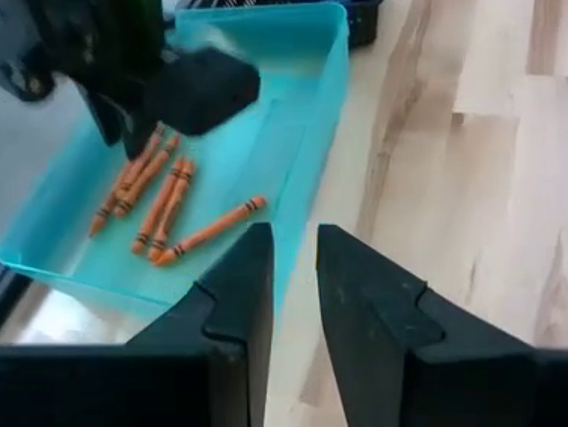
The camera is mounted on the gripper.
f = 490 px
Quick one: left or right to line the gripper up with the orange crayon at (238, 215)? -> Left.
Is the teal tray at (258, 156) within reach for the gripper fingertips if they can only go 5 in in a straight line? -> Nope.
